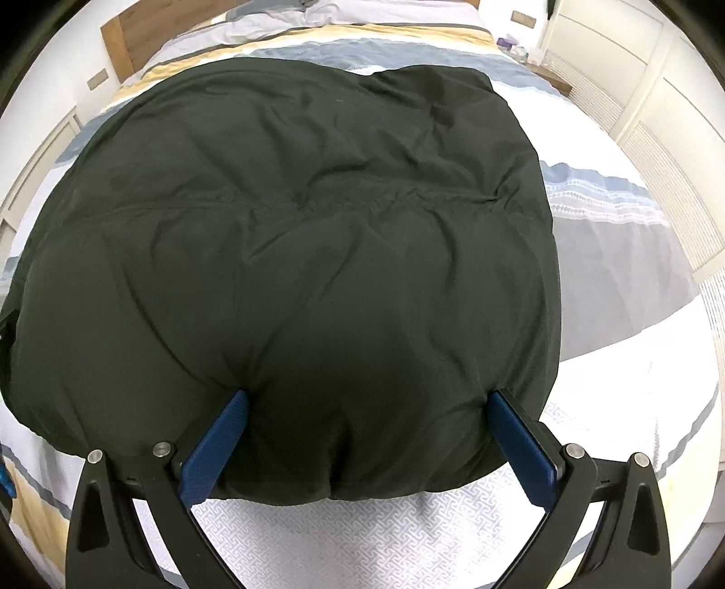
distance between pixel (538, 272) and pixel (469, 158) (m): 0.082
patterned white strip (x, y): (371, 534)
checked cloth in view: 0
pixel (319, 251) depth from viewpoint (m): 0.109
